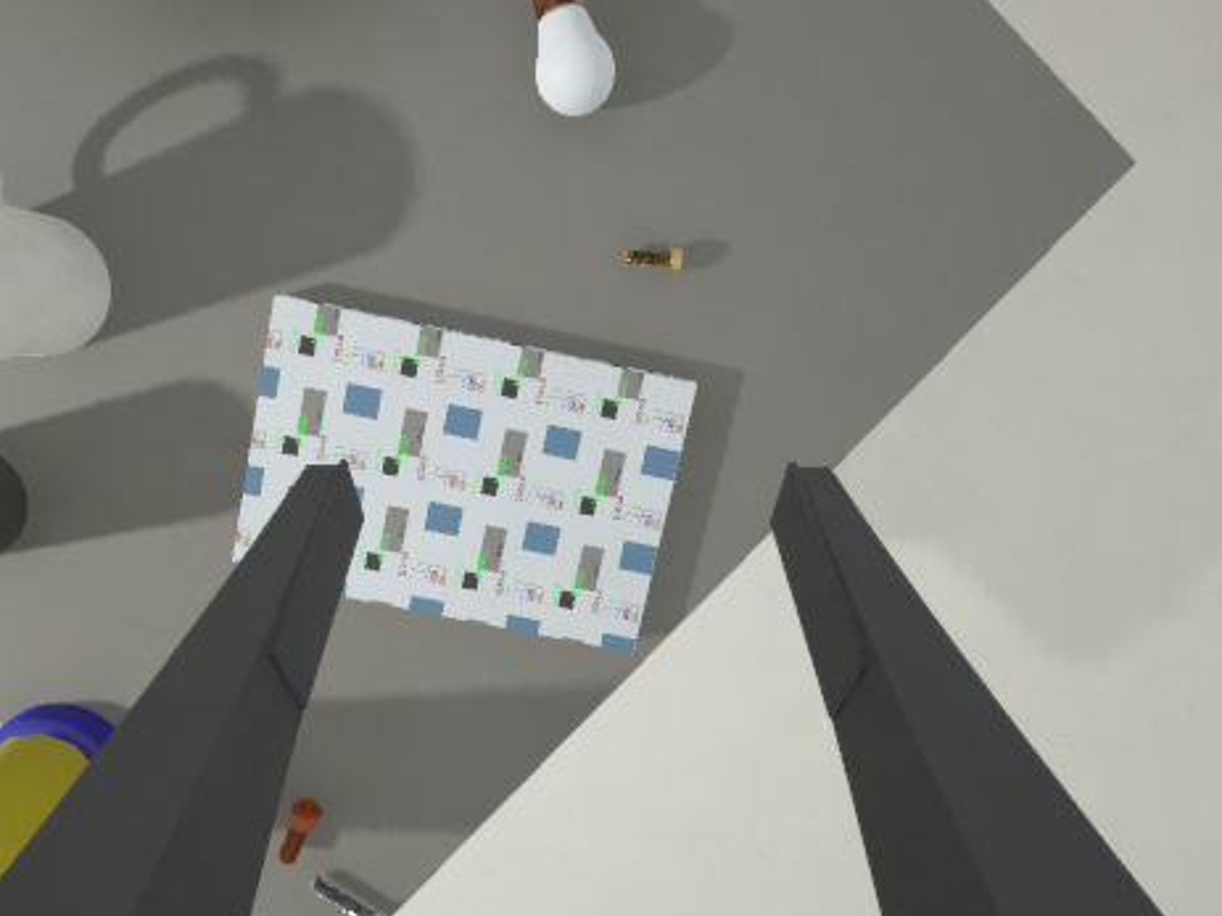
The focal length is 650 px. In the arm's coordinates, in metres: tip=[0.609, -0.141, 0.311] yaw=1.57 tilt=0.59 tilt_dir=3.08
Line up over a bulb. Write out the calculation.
Bulb: pixel (568, 40)
Where the gripper would land: (546, 382)
Error right in the picture ≈ 0.010 m
Error up in the picture ≈ 0.172 m
Picture right, in the arm's axes = (cos(yaw), sin(yaw)) = (cos(1.57), sin(1.57)) = (0.001, 1.000)
Picture up, in the arm's axes = (-sin(yaw), cos(yaw)) = (-1.000, 0.001)
Move = error right × picture right + error up × picture up = 0.010 × (0.001, 1.000) + 0.172 × (-1.000, 0.001) = (-0.172, 0.010) m
Goal = tip + move = (0.609, -0.141) + (-0.172, 0.010) = (0.437, -0.131) m
Length of the move = √((-0.172)² + 0.010²) = 0.172 m
Lined up to begin with (within 0.02 m)? 0.172 ≥ 0.02, so no
